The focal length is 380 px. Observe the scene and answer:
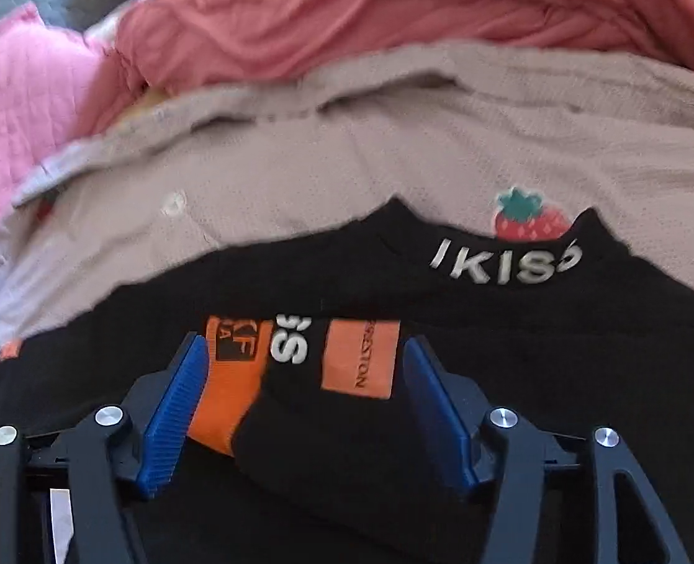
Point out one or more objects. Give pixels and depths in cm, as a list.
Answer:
- cuff [228, 397]: 20.7 cm

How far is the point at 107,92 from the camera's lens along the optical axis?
1.577ft

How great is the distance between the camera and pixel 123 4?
0.645 m

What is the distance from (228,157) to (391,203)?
0.608 feet

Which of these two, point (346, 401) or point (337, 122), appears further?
point (337, 122)

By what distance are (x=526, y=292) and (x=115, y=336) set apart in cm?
29.6

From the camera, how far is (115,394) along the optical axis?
0.237 metres

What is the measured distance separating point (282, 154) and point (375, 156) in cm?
8.8

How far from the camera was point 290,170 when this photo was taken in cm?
31.0

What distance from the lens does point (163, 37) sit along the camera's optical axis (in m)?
0.370

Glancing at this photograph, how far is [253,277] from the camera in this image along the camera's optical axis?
253mm

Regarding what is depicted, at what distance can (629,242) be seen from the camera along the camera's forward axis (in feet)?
0.663

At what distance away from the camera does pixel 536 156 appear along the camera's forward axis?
0.253 metres

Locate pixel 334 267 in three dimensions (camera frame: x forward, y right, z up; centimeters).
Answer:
(24.0, -0.8, 0.9)

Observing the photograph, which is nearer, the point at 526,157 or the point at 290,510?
the point at 290,510

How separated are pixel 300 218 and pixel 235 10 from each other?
25.3cm

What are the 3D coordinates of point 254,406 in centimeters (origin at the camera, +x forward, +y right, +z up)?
(20.5, -5.1, -7.2)

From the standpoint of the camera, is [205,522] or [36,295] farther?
[36,295]
